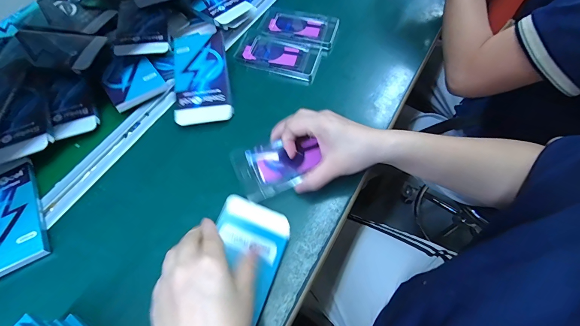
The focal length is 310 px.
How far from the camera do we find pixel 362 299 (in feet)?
1.634

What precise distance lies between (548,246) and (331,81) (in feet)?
1.132

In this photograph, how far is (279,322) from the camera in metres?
0.305

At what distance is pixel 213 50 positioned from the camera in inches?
18.33

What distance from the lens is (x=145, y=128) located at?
43.2 centimetres

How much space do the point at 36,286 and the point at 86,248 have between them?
0.188ft

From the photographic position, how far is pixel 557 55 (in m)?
0.341

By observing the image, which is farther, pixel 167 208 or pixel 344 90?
pixel 344 90

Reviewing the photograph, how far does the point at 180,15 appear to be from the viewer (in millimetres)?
534

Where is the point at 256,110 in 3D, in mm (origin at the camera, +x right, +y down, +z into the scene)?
(-48, -76, 443)

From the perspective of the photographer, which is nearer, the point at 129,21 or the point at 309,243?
the point at 309,243

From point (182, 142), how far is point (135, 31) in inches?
8.19

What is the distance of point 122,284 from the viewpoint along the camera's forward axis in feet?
1.069

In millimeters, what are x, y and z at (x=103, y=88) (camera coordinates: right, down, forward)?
(-269, -108, 445)

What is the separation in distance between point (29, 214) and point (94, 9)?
0.367 meters

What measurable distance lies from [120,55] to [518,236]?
0.522 m

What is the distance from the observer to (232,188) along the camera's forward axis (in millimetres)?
367

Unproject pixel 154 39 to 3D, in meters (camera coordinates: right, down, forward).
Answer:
(-0.207, -0.189, 0.470)

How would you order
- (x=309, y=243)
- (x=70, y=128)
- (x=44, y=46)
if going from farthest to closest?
(x=44, y=46)
(x=70, y=128)
(x=309, y=243)

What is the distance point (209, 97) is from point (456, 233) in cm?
85.2

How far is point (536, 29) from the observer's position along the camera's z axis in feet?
1.165

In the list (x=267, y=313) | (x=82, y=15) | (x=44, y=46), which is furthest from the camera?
(x=82, y=15)

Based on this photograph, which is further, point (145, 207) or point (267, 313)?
point (145, 207)
